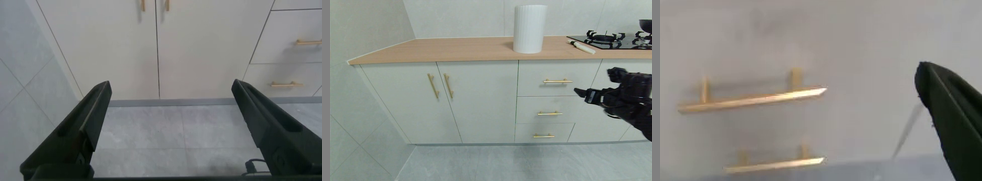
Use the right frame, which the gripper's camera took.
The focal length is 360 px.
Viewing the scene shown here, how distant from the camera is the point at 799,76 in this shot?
0.416 metres

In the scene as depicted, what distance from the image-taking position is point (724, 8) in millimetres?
298

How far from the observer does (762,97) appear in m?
0.438

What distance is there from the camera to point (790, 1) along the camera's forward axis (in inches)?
12.15

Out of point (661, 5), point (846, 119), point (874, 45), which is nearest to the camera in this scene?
point (661, 5)

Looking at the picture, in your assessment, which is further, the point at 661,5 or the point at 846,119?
the point at 846,119

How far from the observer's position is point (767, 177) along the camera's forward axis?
81.0 cm

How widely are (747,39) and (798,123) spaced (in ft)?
0.696

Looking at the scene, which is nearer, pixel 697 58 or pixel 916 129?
pixel 697 58

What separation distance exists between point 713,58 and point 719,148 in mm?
253

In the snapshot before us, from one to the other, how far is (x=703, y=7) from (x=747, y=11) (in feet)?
0.126

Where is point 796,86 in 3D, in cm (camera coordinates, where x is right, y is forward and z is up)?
(-3.0, 43.4, 0.5)

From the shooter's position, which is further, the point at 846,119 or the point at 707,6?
the point at 846,119

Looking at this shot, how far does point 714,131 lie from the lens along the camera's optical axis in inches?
19.96

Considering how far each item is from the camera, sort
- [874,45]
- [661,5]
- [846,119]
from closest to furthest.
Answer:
[661,5] < [874,45] < [846,119]

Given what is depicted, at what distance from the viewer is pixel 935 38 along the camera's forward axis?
1.315 ft

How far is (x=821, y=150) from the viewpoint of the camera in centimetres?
64.7

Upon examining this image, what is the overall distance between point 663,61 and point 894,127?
0.388 meters

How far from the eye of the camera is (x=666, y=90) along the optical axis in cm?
39.0

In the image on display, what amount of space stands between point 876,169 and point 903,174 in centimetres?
5.6

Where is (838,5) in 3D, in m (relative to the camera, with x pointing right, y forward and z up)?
(0.014, 0.326, 0.076)

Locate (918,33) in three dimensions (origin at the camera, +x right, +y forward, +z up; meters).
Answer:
(0.096, 0.387, 0.058)

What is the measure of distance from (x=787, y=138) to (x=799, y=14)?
289 millimetres
